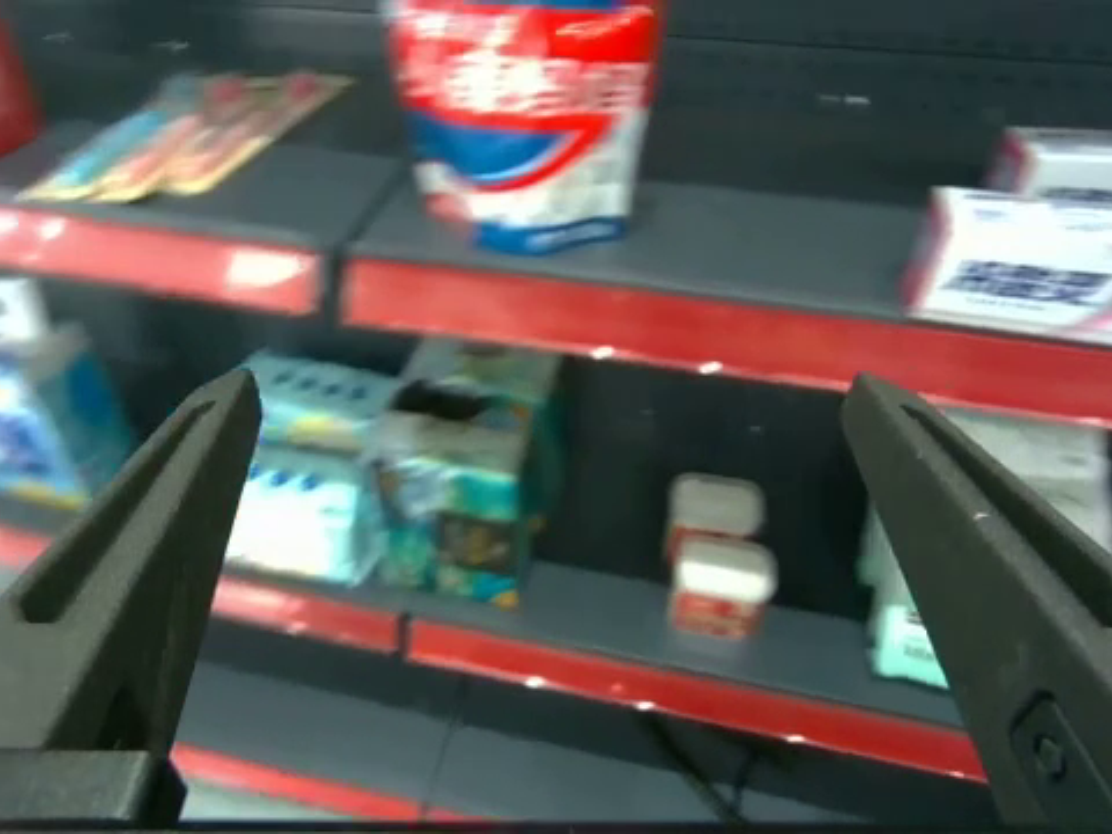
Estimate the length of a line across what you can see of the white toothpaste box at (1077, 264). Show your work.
Real size ≈ 6.5 cm
Endpoints: (1070, 336), (1084, 207)
Size in pixels = √((1084 - 1070)² + (336 - 207)²) = 130 px
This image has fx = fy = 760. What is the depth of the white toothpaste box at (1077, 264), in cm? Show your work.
Depth = focal length · real size / size in pixels = 760 · 6.5 / 130 = 38.0 cm
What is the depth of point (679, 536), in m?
0.757
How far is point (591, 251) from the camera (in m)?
0.462
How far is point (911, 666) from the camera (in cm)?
69.9
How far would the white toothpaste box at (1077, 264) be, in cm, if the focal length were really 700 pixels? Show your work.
Depth = focal length · real size / size in pixels = 700 · 6.5 / 130 = 35.0 cm
